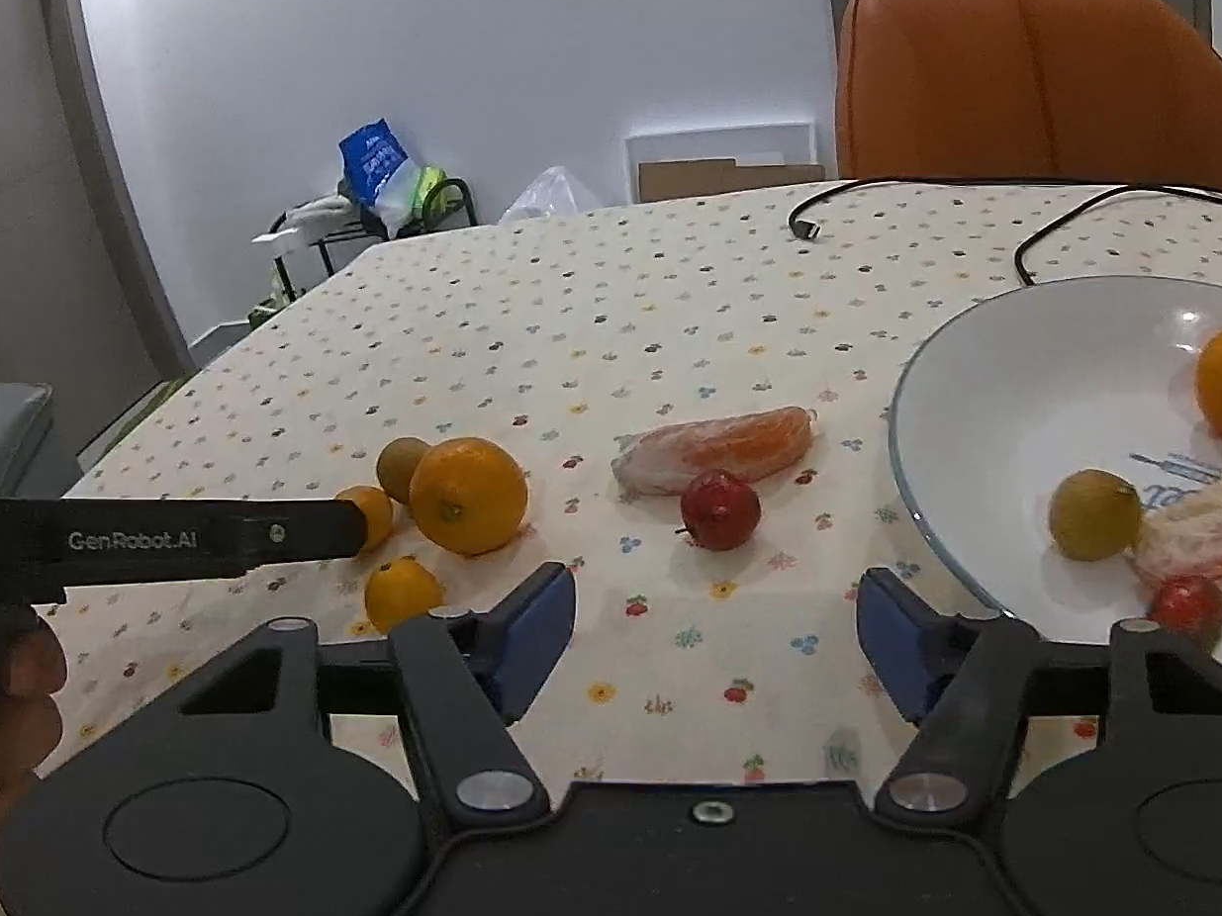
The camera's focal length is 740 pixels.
**camera to the green fruit near column 1094, row 513 distance pls
(Unit: centimetres) Reply in plain English.**
18.1 centimeters.

**Set the gripper width for the small red fruit near column 720, row 508: how wide is it, in centimetres? Reply in plain English.**
I'd say 2.4 centimeters.

**Out of the orange chair and the white plate, which is closer in? Reply in plain English.**
The white plate.

